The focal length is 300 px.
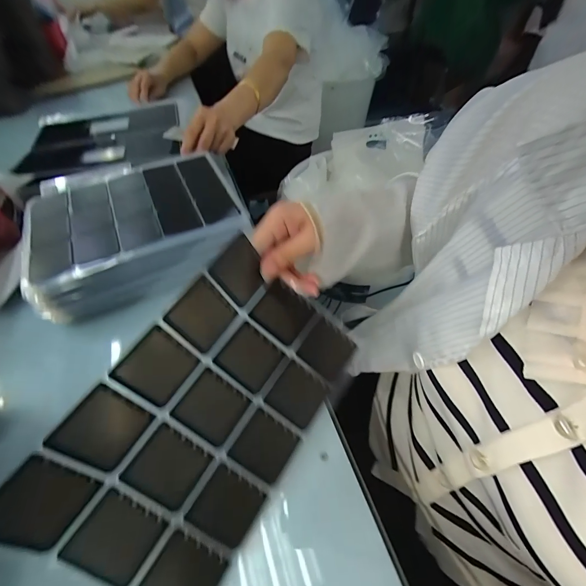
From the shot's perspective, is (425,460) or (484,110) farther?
(425,460)

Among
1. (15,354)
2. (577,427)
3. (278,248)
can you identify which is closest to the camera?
(577,427)

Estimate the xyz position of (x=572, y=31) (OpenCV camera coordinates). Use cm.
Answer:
(101.0, -94.5, 114.2)

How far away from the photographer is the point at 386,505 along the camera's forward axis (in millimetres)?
392

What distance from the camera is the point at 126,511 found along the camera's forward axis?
21.4cm

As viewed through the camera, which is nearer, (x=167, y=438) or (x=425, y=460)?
(x=167, y=438)

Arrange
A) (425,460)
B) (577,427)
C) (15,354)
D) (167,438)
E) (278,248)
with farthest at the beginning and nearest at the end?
(15,354) > (425,460) > (278,248) > (167,438) > (577,427)

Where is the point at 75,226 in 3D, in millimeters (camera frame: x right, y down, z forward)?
(-294, -90, 404)

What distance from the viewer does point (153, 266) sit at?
1.246ft

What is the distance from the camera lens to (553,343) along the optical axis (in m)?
0.19

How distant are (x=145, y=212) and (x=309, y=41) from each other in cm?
68.6

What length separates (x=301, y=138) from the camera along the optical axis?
1.04 metres

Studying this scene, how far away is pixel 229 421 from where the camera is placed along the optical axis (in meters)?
0.26

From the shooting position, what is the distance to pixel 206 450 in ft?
0.80

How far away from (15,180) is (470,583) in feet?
2.79

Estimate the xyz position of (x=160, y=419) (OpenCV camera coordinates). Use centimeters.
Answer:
(-10.5, 10.0, 23.5)

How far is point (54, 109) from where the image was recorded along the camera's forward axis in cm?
96.1

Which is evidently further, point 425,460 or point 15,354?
point 15,354

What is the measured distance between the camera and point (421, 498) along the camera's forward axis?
343mm

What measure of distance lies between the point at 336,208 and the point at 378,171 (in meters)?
0.89

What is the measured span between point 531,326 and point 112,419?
0.972 feet

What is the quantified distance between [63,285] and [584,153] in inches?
18.47

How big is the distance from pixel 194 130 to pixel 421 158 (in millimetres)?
793
